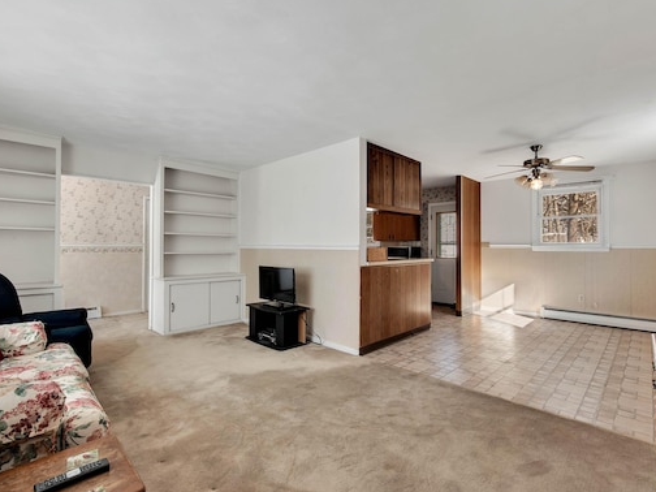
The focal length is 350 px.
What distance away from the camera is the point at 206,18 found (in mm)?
1875

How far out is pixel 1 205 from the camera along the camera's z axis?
3897 millimetres

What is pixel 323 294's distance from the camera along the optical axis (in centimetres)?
437

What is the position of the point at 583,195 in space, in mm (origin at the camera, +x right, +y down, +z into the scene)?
(4102, -804, 5464)

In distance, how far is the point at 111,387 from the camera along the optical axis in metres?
3.07

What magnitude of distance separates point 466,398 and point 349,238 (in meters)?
2.02

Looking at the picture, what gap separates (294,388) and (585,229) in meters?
5.26

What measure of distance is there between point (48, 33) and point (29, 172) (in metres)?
2.51

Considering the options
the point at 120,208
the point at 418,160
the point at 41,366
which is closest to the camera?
the point at 41,366

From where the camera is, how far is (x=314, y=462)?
2.00 meters

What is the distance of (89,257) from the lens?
602cm

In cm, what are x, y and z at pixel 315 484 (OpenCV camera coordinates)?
(-6, 123, 182)

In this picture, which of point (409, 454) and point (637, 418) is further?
point (637, 418)

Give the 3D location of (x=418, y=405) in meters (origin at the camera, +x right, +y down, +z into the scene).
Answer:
(0.70, 1.22, 2.68)

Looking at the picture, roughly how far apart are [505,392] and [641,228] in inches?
159

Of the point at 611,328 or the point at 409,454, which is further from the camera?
the point at 611,328

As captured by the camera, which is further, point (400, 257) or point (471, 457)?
point (400, 257)

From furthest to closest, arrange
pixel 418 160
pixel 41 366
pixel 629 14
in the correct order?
pixel 418 160
pixel 41 366
pixel 629 14

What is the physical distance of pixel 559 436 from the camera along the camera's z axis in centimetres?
223

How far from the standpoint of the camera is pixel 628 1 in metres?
1.68

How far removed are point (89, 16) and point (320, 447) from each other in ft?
9.08

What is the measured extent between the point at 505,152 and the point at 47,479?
5.04 metres

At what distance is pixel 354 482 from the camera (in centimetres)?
183
